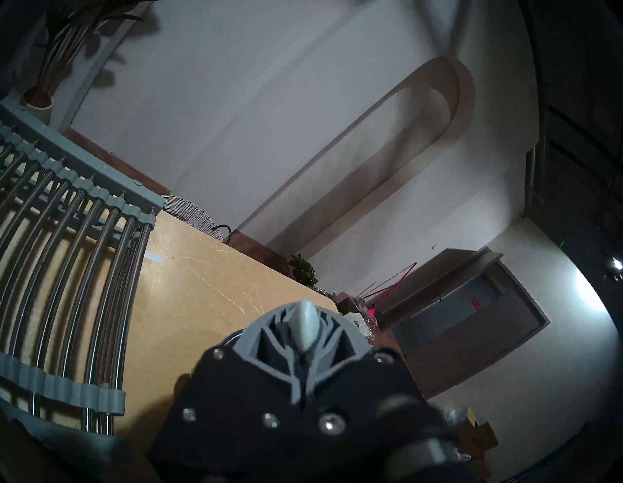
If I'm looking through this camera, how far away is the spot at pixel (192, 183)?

151 cm.

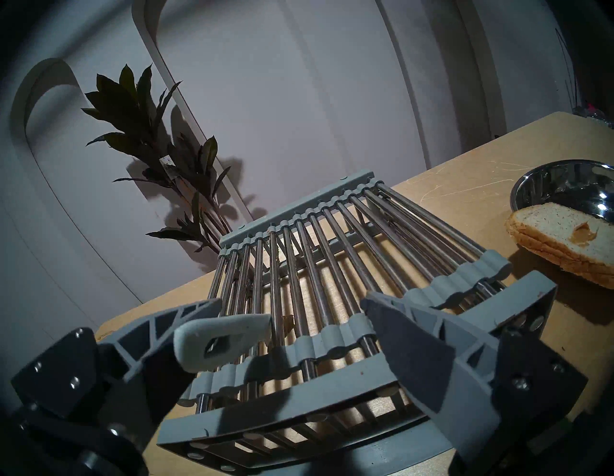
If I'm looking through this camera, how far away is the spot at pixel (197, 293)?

40 cm.

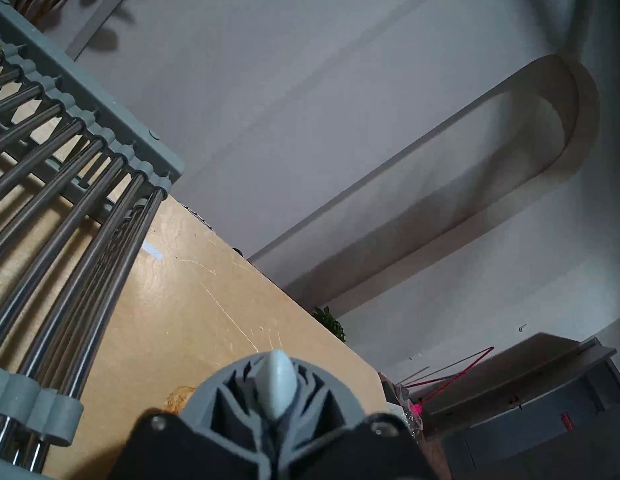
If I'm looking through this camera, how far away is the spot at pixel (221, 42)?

136 cm.

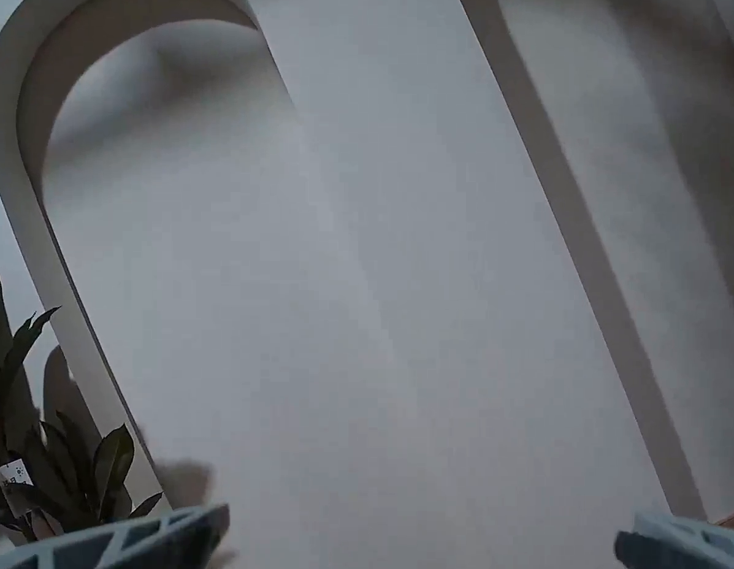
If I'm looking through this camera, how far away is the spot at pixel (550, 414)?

149 cm.

